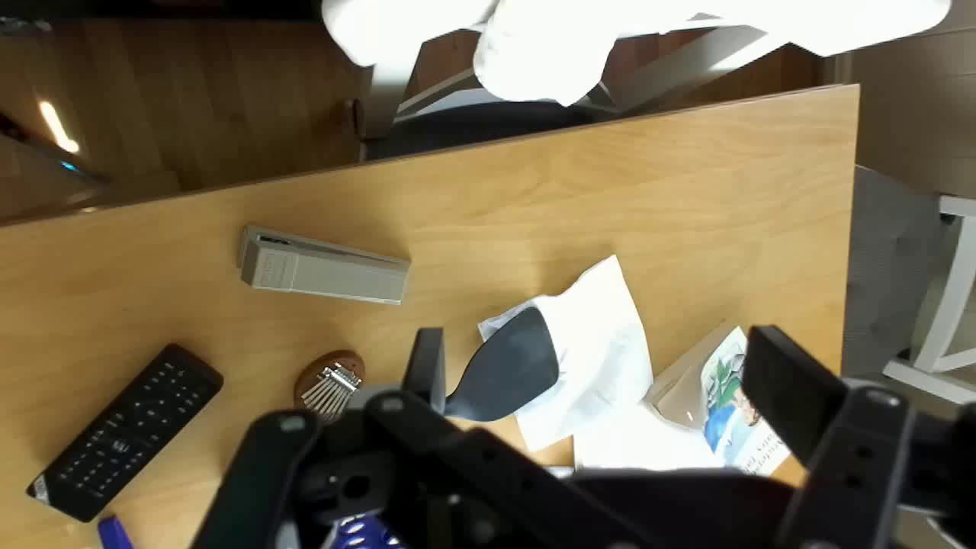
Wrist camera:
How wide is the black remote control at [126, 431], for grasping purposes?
2.2 inches
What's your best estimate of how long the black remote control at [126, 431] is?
6.5 inches
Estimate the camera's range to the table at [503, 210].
20.5 inches
